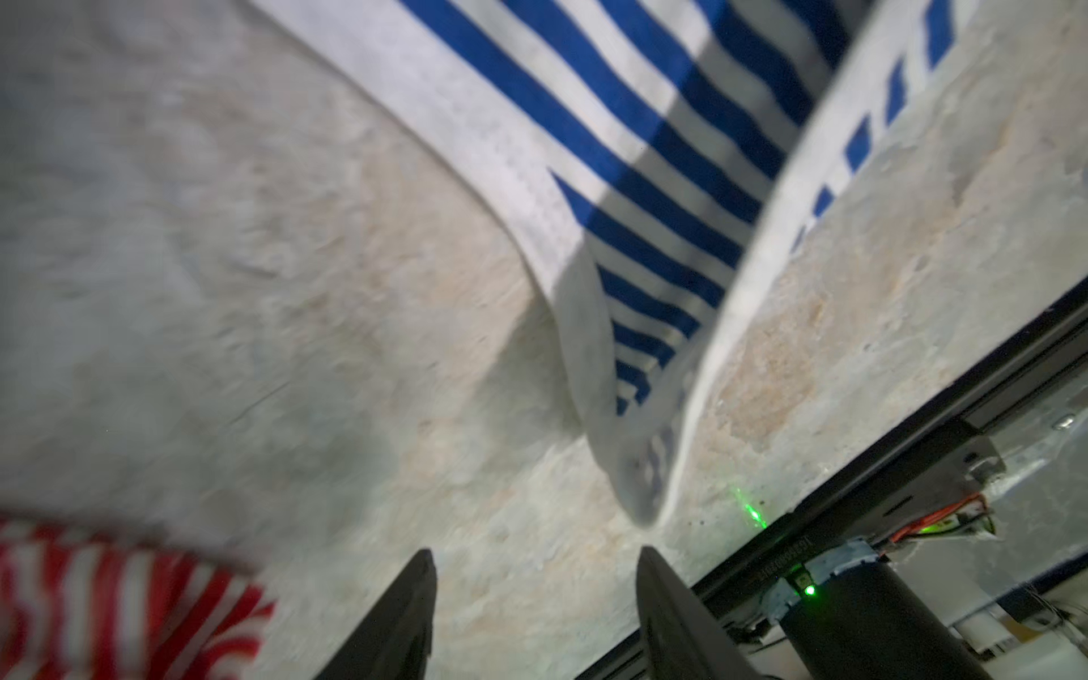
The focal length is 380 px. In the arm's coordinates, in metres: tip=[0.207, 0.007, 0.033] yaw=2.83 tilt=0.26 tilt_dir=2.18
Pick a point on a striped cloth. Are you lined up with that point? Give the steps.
Striped cloth: at (107, 610)
Spot straight below the gripper: (512, 459)
Error right in the image ≈ -0.096 m
Error up in the image ≈ 0.001 m
Image right, in the arm's axes = (cos(yaw), sin(yaw)) = (cos(2.83), sin(2.83)) = (-0.952, 0.307)
Image up, in the arm's axes = (-sin(yaw), cos(yaw)) = (-0.307, -0.952)
Move = error right × image right + error up × image up = -0.096 × (-0.952, 0.307) + 0.001 × (-0.307, -0.952) = (0.091, -0.030) m
New position = tip + move = (0.207, 0.007) + (0.091, -0.030) = (0.298, -0.023) m
Distance to move = √(0.091² + (-0.030)²) = 0.096 m
Lined up (within 0.02 m)? 0.096 ≥ 0.02, so no
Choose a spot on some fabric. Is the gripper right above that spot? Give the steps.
Fabric: at (659, 135)
Spot straight below the gripper: (512, 459)
Error right in the image ≈ 0.033 m
Error up in the image ≈ 0.084 m
Image right, in the arm's axes = (cos(yaw), sin(yaw)) = (cos(2.83), sin(2.83)) = (-0.952, 0.307)
Image up, in the arm's axes = (-sin(yaw), cos(yaw)) = (-0.307, -0.952)
Move = error right × image right + error up × image up = 0.033 × (-0.952, 0.307) + 0.084 × (-0.307, -0.952) = (-0.057, -0.070) m
New position = tip + move = (0.207, 0.007) + (-0.057, -0.070) = (0.150, -0.063) m
Distance to move = √((-0.057)² + (-0.070)²) = 0.090 m
Lined up (within 0.02 m)? 0.090 ≥ 0.02, so no
